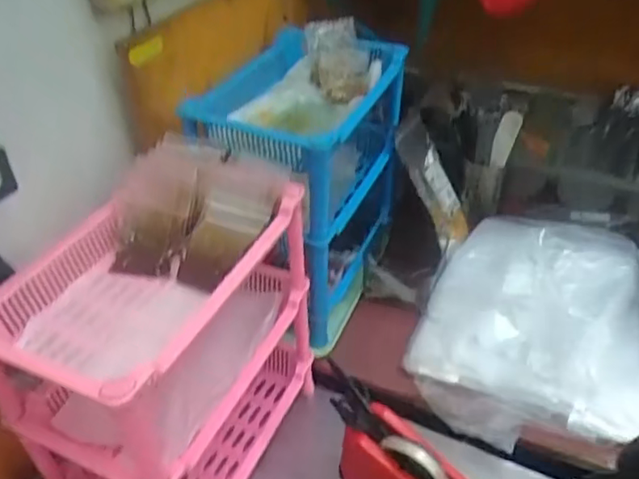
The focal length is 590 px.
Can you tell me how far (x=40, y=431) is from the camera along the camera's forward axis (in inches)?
22.68

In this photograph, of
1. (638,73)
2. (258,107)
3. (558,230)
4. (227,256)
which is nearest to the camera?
(227,256)

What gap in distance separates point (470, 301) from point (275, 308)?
0.973 feet

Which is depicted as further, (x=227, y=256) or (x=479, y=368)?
(x=479, y=368)

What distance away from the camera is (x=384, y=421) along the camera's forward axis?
0.687 metres

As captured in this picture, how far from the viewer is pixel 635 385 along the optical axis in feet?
2.398

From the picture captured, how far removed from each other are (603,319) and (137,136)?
646 mm

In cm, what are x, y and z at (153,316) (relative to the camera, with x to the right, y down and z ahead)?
(-16.0, 7.4, 57.2)

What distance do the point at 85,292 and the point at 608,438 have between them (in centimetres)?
62.4

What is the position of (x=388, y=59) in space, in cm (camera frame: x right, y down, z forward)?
(10.0, -26.3, 86.0)

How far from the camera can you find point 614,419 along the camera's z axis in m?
0.721

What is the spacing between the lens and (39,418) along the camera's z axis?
60.2 centimetres

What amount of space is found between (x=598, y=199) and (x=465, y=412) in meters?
0.480

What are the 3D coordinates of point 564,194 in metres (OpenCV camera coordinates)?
(0.435, -0.080, 1.038)

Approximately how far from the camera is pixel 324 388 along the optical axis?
0.850 metres

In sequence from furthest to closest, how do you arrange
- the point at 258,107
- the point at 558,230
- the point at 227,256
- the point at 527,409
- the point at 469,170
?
1. the point at 469,170
2. the point at 558,230
3. the point at 258,107
4. the point at 527,409
5. the point at 227,256

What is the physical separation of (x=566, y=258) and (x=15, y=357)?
2.383ft

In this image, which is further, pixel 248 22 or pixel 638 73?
pixel 638 73

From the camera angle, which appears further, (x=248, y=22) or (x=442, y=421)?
(x=248, y=22)

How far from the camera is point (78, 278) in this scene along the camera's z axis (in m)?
0.603

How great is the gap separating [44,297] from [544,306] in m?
0.638

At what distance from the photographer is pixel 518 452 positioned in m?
0.725

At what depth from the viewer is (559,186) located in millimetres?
1027
